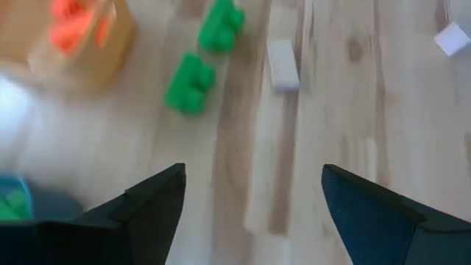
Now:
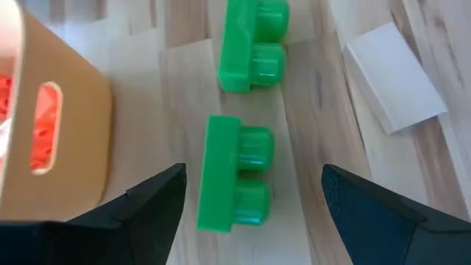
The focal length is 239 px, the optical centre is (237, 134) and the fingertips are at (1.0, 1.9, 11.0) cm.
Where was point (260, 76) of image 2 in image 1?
[219, 41]
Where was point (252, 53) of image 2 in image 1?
[218, 28]
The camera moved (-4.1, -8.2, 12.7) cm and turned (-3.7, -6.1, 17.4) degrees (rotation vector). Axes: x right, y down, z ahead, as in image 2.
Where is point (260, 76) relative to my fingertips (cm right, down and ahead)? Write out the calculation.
Same point in image 1: (219, 41)
Lens distortion: small
Without the rotation = (219, 41) rotated by (3.7, 6.1, -17.4) degrees = (214, 30)
Shift in x = 214 - 260 = -46 px
Pixels from centre = 214 - 237 = -23 px
Depth = (focal length * move right - pixels from centre * move ahead) / shift = (239 * (-4.1) - (-23) * 12.7) / (-46) = (-979.9 - (-292.1)) / (-46) = -687.8 / (-46) = 15.0 cm
Right of the camera = (x - centre x) * depth / focal length = (260 - 237) * 15.0 / 239 = 1.4 cm
Down from the camera = (y - centre y) * depth / focal length = (76 - 134) * 15.0 / 239 = -3.6 cm
From the fingertips = (right, down, depth) - fingertips = (1.4, -3.6, 15.0) - (1.0, 1.9, 11.0) = (0.4, -5.5, 4.0) cm
Would the fingertips close on that exact spot? no
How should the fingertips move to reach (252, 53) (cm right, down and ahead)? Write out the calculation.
Same point in image 1: (218, 28)
Lens distortion: small
Without the rotation = (218, 28) rotated by (3.7, 6.1, -17.4) degrees = (209, 17)
Shift in x = 209 - 252 = -43 px
Pixels from centre = 209 - 237 = -28 px
Depth = (focal length * move right - pixels from centre * move ahead) / shift = (239 * (-4.1) - (-28) * 12.7) / (-43) = (-979.9 - (-355.6)) / (-43) = -624.3 / (-43) = 14.5 cm
Right of the camera = (x - centre x) * depth / focal length = (252 - 237) * 14.5 / 239 = 0.9 cm
Down from the camera = (y - centre y) * depth / focal length = (53 - 134) * 14.5 / 239 = -4.9 cm
From the fingertips = (right, down, depth) - fingertips = (0.9, -4.9, 14.5) - (1.0, 1.9, 11.0) = (-0.1, -6.8, 3.5) cm
Would the fingertips close on that exact spot? no
